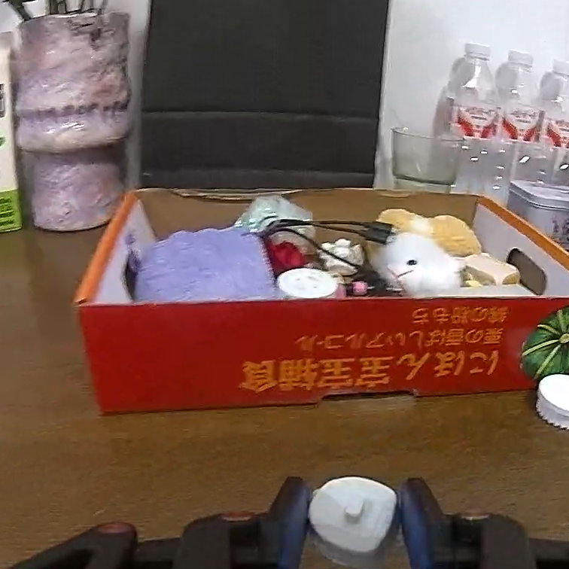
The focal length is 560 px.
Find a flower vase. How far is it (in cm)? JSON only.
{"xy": [70, 62], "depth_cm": 44.6}
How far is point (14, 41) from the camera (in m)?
0.454
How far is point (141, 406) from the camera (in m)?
0.297
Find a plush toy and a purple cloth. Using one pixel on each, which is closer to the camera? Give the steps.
Plush toy: pixel (451, 231), depth ≈ 47.3 cm
Purple cloth: pixel (204, 265), depth ≈ 37.7 cm
Depths: 37.7 < 47.3
Closer to the camera: purple cloth
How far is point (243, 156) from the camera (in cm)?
55.1
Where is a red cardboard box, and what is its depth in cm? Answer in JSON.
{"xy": [217, 354], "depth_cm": 28.7}
